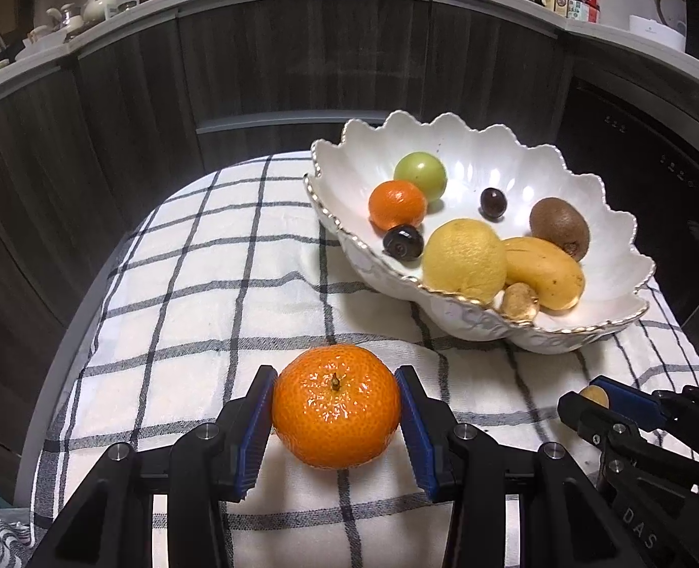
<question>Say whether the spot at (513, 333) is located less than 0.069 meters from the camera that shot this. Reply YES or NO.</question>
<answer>NO</answer>
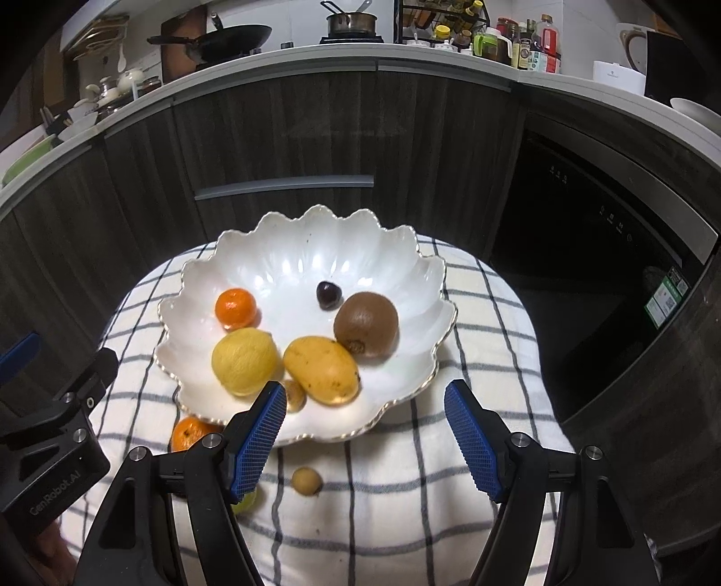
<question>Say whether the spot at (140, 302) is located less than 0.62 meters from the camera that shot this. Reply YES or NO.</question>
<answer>YES</answer>
